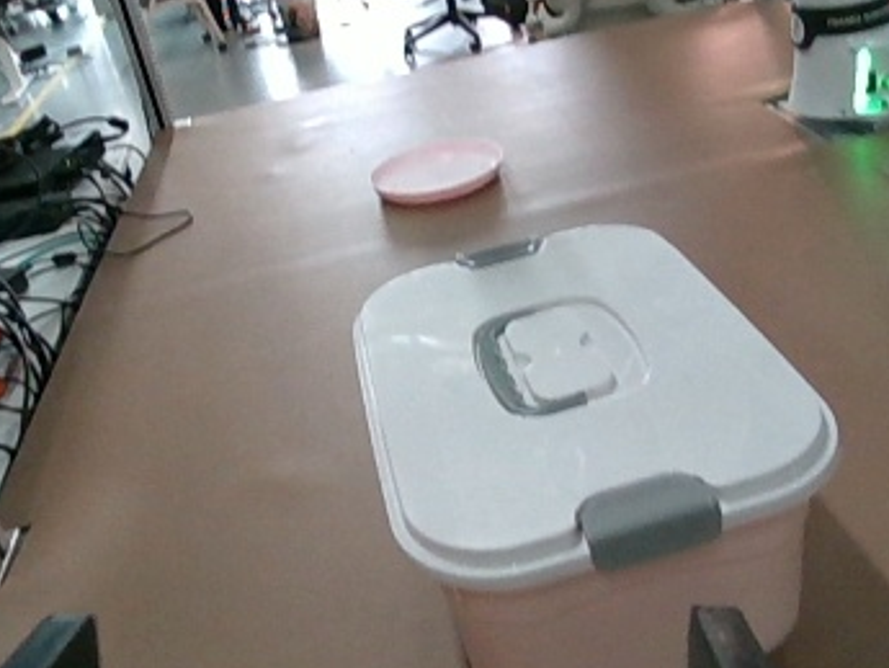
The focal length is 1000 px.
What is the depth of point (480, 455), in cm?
53.5
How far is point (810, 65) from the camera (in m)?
1.260
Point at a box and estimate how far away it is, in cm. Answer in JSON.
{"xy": [604, 457], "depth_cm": 51.3}
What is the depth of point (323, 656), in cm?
63.3
